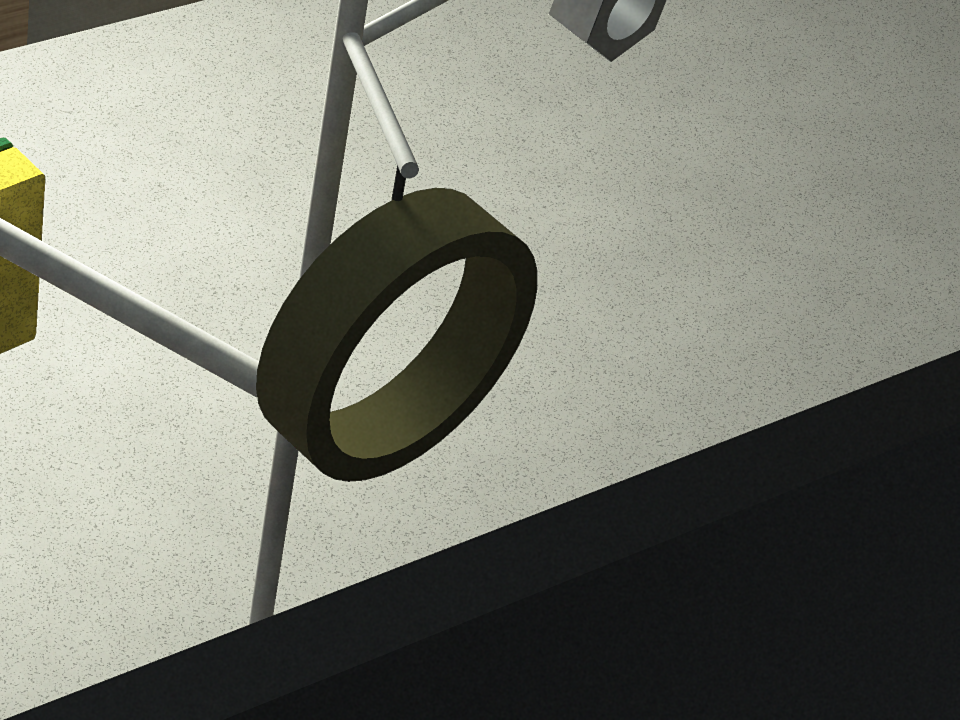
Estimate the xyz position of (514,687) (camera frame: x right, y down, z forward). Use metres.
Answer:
(0.008, 0.075, 0.620)

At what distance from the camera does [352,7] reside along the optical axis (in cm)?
86.0

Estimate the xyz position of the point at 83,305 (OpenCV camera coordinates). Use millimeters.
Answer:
(-204, -28, 1391)

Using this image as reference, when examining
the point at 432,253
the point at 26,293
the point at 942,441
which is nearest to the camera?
the point at 942,441

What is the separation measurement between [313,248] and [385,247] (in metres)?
0.135

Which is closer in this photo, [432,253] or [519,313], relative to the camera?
[432,253]

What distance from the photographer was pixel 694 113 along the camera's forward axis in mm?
1592

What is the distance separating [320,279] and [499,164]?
0.738 meters

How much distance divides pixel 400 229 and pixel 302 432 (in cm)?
6.8

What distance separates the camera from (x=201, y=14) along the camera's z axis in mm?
1588

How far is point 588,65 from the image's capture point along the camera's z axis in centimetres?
161.0

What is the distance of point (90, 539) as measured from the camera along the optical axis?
4.184 feet

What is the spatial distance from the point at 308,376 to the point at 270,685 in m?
0.241

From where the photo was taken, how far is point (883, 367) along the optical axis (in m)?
1.453

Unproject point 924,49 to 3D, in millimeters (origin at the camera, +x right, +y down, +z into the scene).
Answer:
(275, -192, 1676)

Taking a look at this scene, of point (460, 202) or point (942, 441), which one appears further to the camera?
point (460, 202)

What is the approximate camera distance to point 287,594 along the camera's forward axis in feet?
4.164

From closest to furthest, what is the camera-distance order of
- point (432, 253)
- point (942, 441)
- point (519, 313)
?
point (942, 441) < point (432, 253) < point (519, 313)

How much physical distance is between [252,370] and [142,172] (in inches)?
20.41

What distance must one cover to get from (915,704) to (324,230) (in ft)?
0.916

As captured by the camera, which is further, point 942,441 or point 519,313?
point 519,313

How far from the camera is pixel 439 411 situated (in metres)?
0.865

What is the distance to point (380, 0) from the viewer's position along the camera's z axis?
1626 millimetres
